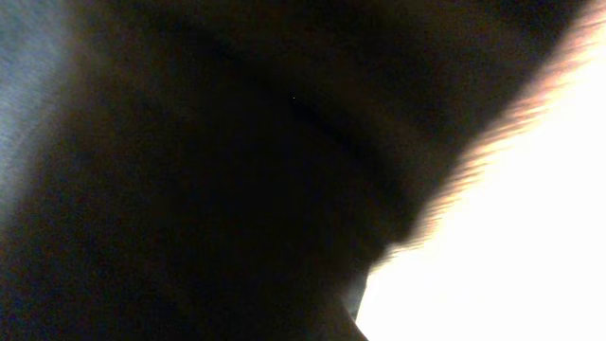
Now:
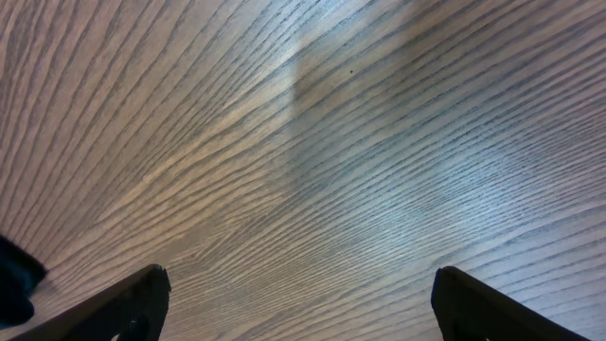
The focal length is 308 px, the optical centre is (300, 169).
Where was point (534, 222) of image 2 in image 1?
out of view
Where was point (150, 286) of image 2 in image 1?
on the gripper
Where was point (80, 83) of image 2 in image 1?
out of view
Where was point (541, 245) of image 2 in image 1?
out of view
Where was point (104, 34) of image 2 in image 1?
out of view
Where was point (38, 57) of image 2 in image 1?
out of view
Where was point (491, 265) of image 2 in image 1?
out of view
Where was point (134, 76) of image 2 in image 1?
out of view
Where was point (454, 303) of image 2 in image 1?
on the gripper
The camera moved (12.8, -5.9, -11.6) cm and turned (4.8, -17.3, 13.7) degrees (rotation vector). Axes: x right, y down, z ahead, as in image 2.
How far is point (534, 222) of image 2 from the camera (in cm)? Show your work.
Same point in image 1: out of view, so can't triangulate
Depth ≈ 18.0 cm
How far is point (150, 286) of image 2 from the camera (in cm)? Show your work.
Same point in image 1: it moves with the camera, so can't triangulate
Depth ≈ 8.3 cm
